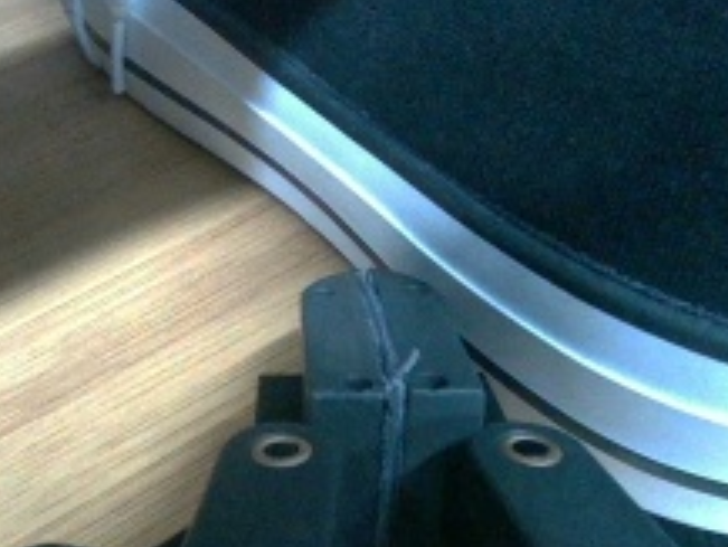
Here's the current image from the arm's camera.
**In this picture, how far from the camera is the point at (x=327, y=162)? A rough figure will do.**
13 centimetres

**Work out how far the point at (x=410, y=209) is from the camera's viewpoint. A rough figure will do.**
11 centimetres

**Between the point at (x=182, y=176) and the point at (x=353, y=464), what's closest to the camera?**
the point at (x=353, y=464)

